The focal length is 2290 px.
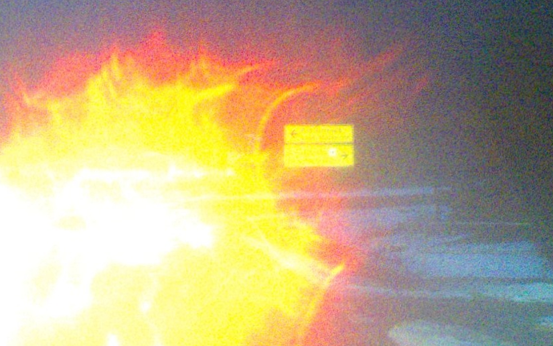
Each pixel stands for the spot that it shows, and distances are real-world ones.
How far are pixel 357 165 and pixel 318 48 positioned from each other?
12.8 feet

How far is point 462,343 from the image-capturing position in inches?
854

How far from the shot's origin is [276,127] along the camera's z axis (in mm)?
73043

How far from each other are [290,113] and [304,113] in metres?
0.46

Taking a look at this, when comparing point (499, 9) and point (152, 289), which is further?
point (499, 9)

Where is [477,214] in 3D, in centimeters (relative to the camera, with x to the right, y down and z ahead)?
(483, 100, 5553)

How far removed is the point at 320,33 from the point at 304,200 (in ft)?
17.3

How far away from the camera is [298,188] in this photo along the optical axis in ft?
240

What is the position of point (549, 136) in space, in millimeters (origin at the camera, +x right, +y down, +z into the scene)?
(4245, -557, 35921)

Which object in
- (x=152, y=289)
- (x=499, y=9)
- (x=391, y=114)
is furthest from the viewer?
(x=391, y=114)

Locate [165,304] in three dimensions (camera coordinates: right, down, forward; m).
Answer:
(-1.59, 1.87, 32.99)

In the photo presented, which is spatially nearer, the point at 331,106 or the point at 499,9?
the point at 499,9

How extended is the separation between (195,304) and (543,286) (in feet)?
20.7

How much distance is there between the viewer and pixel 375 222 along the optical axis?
239 feet

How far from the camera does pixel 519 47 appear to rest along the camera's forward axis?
36.2 m

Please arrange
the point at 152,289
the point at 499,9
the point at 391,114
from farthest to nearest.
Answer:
the point at 391,114 > the point at 499,9 > the point at 152,289

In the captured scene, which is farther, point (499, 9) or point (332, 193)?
point (332, 193)

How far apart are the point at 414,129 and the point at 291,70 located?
14.1 ft

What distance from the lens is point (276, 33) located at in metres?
72.9

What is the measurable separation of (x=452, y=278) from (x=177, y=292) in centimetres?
661

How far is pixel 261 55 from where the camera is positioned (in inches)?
2878

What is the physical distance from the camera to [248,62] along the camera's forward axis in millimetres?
73162

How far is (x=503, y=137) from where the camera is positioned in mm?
37545
